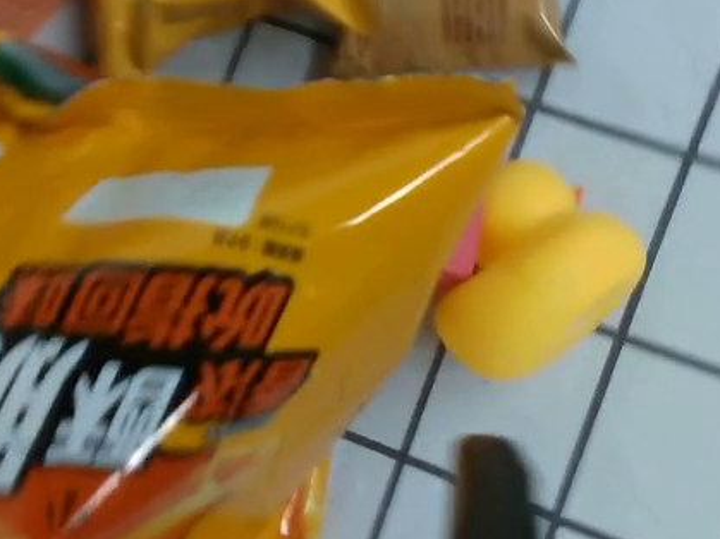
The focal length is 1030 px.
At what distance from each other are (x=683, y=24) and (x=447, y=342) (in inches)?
4.22

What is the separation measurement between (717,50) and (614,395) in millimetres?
94

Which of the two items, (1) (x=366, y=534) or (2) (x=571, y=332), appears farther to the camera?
(1) (x=366, y=534)

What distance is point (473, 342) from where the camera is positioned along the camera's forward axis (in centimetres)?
24.6

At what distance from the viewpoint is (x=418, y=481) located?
0.923 ft

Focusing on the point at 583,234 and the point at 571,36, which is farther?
the point at 571,36

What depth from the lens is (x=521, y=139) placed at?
27.9cm

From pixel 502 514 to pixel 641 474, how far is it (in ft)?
0.628

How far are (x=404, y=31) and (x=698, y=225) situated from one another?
9.0cm

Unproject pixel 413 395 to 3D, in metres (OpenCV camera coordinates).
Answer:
(0.014, 0.034, 0.282)

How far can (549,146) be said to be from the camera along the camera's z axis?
0.278 meters

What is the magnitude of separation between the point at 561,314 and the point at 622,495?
61mm

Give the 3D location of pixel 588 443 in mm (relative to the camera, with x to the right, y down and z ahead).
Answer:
(59, 45, 273)

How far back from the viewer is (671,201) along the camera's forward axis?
0.272 meters

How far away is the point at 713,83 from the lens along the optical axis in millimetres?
274

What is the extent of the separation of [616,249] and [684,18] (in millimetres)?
75

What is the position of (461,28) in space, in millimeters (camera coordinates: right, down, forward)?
(26, -62, 265)

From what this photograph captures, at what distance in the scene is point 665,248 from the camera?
272 mm

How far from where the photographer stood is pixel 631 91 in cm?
27.5

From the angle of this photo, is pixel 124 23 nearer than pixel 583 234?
No

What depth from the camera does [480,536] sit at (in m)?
0.087
